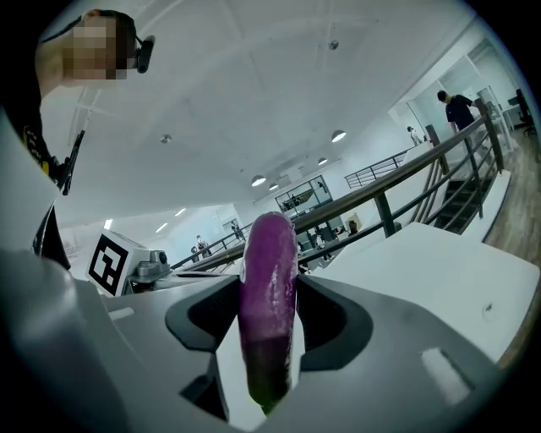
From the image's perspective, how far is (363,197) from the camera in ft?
1.902

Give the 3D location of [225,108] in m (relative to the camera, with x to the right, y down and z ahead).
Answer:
(-0.943, -2.192, 2.098)

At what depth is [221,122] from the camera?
2.375 m

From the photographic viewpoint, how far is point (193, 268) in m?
0.829

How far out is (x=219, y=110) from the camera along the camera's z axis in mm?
2074

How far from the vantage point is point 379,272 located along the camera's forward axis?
34.7cm

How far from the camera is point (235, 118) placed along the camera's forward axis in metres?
2.449

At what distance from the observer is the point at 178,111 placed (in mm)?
1642

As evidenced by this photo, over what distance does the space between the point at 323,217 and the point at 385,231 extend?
0.394 m

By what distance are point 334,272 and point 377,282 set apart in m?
0.197

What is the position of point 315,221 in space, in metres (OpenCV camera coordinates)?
(0.237, 0.032, 0.658)

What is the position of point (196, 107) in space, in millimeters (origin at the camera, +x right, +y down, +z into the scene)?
(-1404, -2021, 1777)

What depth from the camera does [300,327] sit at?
31.3 cm

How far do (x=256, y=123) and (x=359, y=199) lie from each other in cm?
328.4

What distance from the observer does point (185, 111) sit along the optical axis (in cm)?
171.6
